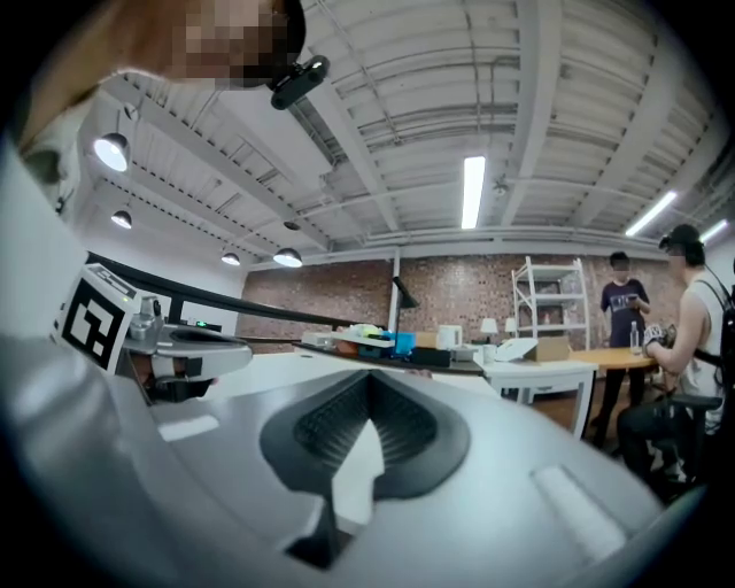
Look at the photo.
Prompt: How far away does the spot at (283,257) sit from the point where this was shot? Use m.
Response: 2.959 m.

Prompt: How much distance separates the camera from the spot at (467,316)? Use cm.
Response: Close to 273.2 cm.

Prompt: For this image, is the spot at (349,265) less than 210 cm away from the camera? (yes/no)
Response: no

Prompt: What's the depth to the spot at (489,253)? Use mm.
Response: I'd estimate 2818 mm.

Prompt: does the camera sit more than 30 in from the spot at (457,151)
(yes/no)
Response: yes

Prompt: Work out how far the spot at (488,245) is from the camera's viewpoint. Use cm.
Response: Looks like 285.9 cm.

